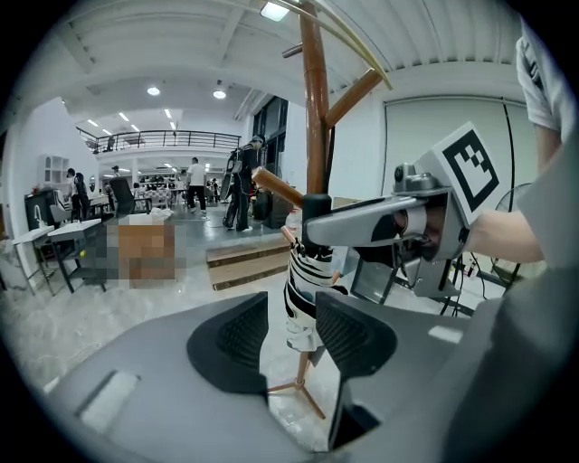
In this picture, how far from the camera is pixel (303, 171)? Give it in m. 2.745
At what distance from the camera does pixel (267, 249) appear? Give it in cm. 193.4
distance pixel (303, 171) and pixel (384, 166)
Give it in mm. 1583
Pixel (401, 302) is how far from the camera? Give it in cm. 111.5
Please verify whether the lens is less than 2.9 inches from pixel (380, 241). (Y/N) N.
